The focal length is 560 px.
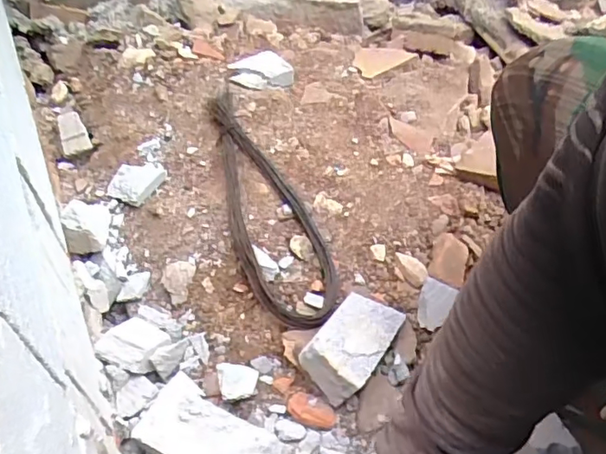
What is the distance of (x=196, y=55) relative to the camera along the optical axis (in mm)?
1035

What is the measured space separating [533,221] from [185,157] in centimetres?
65.6

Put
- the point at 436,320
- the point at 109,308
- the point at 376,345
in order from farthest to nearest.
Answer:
the point at 109,308
the point at 436,320
the point at 376,345

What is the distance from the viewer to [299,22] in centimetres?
112.0

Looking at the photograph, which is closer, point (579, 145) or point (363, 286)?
point (579, 145)

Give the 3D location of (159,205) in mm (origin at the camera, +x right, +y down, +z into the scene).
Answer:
(-218, -32, 852)

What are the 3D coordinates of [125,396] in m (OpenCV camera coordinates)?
(-0.226, 0.216, 0.715)

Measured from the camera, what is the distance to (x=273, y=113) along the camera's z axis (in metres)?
0.925

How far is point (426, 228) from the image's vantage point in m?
0.834

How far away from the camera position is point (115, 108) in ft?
3.183

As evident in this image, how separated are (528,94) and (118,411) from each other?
1.950 ft

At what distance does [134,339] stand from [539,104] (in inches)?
21.97

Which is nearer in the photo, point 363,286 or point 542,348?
point 542,348

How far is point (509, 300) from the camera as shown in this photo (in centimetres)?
36.6

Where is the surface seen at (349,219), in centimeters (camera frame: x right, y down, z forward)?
(6.8, -1.1, 82.5)

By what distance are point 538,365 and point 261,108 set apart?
0.667 metres

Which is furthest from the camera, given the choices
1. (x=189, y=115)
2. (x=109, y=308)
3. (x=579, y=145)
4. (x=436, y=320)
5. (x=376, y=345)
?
(x=189, y=115)

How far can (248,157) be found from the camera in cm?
86.5

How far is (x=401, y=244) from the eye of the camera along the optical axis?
0.812 metres

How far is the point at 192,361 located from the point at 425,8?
3.004ft

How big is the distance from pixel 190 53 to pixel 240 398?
647 mm

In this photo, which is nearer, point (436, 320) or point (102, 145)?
point (436, 320)

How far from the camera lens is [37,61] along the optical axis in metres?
1.069
